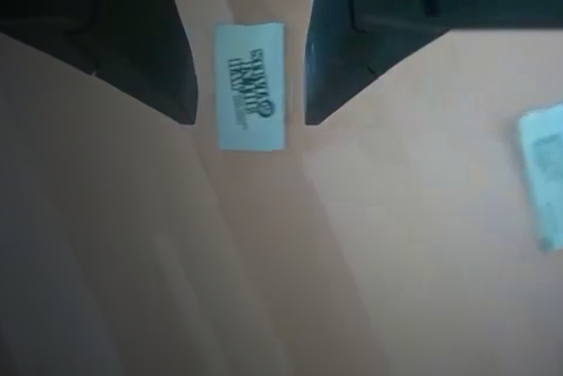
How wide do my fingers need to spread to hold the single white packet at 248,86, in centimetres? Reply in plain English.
Best guess: 4 centimetres.
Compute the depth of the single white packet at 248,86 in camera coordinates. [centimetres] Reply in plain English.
19 centimetres or so.
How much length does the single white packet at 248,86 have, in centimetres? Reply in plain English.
I'd guess 6 centimetres.
